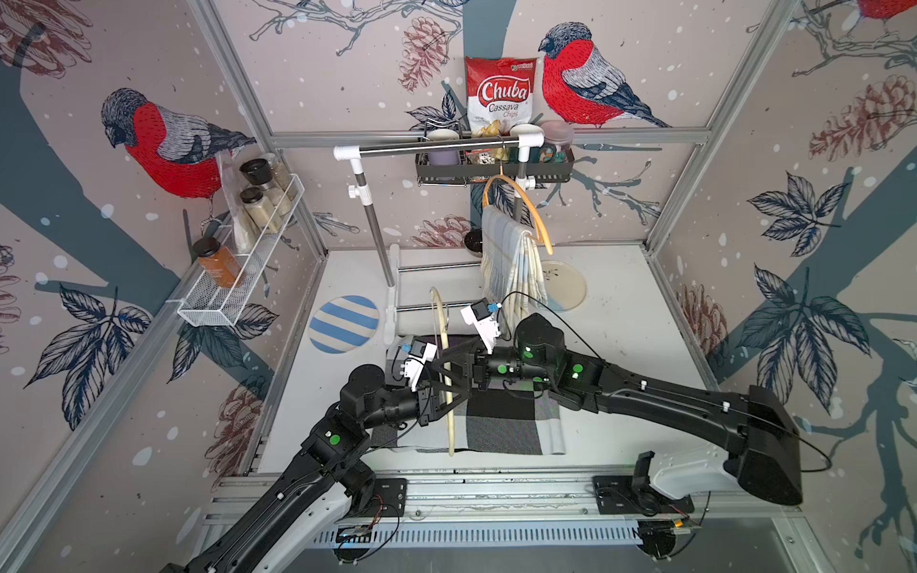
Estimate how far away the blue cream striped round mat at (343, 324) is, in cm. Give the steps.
Real span: about 21.4 cm
Endpoints: (307, 324), (379, 324)
Apparent span = 379 - 307 = 72 px
Focal length: about 350 px
Depth = focal length * real span / apparent span = 350 * 21.4 / 72 = 104.0 cm
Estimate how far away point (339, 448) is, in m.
0.536
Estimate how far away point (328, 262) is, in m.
1.213
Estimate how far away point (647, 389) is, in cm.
49.5
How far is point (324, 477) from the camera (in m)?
0.510
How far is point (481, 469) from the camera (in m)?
0.801
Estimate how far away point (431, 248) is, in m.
1.261
